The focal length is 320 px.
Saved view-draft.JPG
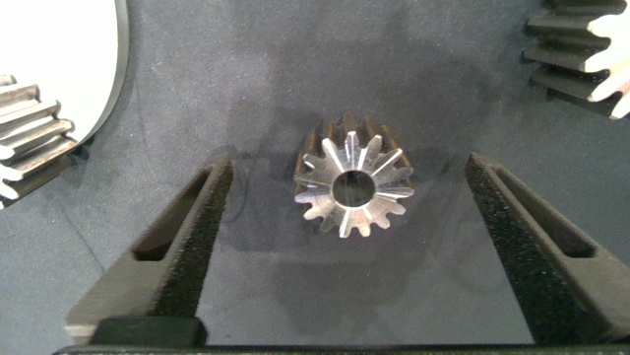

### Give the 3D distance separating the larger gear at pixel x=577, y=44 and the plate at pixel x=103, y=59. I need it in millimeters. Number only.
152

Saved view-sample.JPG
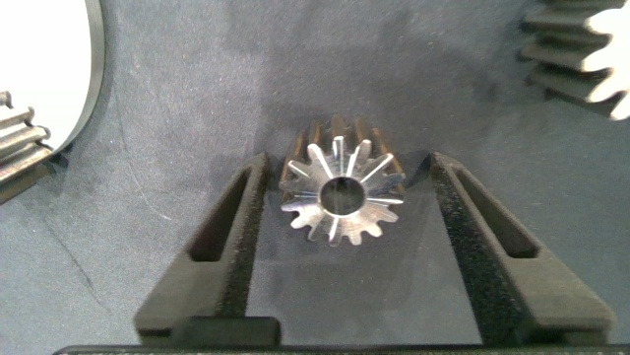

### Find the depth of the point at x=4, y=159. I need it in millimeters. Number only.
104

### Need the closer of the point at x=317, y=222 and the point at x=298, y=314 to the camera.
point at x=317, y=222

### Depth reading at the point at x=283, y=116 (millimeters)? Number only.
118

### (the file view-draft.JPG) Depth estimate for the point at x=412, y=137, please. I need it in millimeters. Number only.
128

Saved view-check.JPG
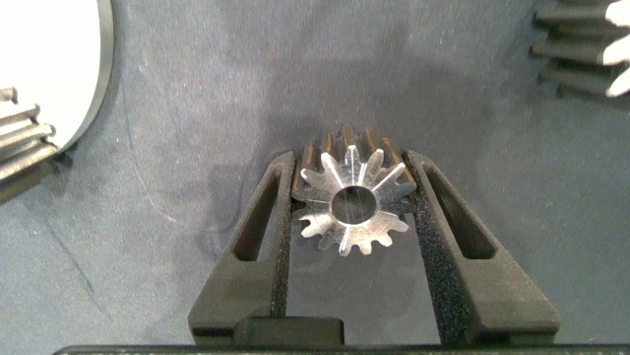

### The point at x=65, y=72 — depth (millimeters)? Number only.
104

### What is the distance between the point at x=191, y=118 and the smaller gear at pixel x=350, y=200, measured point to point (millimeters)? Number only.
66

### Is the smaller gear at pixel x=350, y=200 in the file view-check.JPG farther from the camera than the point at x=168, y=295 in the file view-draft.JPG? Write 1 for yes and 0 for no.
1

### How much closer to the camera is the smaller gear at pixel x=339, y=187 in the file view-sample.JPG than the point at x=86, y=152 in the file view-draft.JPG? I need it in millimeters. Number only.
27

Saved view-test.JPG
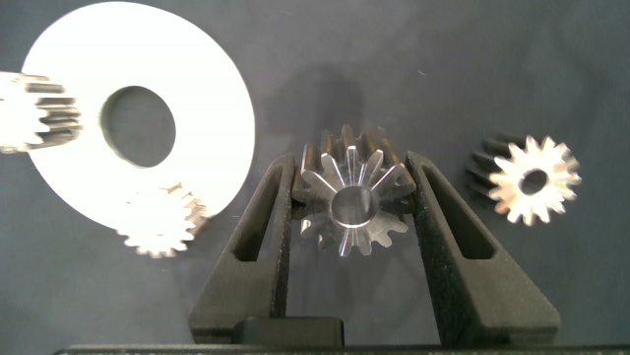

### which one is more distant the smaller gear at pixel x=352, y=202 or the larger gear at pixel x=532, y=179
larger gear

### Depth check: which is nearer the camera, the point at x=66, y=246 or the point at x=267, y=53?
point at x=267, y=53

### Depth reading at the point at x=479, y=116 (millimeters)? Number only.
196

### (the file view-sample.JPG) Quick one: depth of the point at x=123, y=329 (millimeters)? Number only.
177

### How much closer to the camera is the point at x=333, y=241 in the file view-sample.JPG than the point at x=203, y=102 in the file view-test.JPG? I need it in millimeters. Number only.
80

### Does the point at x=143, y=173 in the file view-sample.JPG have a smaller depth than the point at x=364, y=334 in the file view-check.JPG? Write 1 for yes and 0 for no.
1

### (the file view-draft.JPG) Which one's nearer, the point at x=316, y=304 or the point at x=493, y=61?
point at x=493, y=61

